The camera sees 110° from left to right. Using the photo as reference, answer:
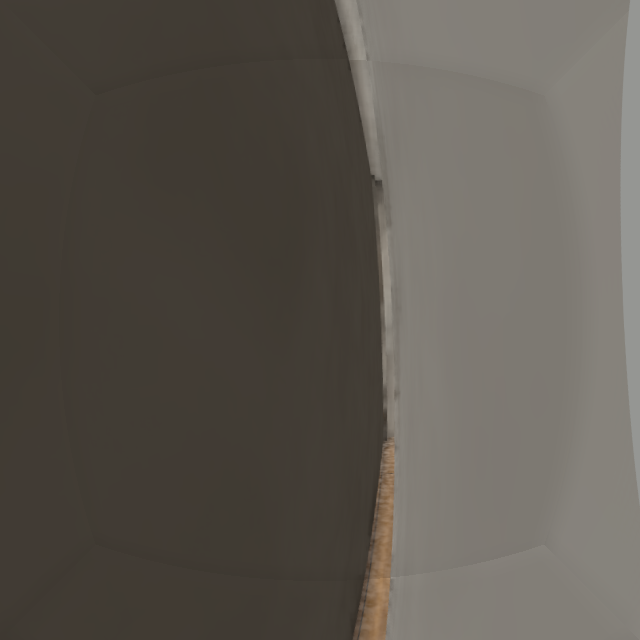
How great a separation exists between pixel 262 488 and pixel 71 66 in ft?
0.994

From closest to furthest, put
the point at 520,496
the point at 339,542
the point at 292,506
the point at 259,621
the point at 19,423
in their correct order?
the point at 520,496
the point at 19,423
the point at 259,621
the point at 292,506
the point at 339,542

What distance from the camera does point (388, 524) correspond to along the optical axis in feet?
5.548

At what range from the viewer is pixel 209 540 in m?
0.165

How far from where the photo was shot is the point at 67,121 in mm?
83

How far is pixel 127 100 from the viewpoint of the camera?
113 mm

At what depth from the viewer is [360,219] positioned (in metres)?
1.419

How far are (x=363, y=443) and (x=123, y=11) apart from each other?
4.020 feet

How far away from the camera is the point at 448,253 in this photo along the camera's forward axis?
0.064 m

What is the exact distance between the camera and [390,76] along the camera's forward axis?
14.8cm

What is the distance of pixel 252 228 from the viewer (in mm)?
264

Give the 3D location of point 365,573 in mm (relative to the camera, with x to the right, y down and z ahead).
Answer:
(215, 1197, 1241)

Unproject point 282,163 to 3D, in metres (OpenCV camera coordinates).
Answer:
(-0.042, -0.177, 0.346)

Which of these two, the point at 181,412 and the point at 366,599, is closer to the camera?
the point at 181,412

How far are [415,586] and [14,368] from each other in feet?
0.575

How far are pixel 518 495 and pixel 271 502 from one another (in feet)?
0.957

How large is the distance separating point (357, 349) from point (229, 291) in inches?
32.32

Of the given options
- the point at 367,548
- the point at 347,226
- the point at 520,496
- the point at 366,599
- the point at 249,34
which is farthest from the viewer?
the point at 367,548

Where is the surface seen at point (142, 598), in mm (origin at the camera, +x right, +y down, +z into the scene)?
(-82, 129, 100)

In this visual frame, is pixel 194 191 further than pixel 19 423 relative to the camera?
Yes

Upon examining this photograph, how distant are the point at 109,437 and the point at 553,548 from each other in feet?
0.461

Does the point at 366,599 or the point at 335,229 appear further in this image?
the point at 366,599

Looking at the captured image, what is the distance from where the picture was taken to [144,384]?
134 millimetres
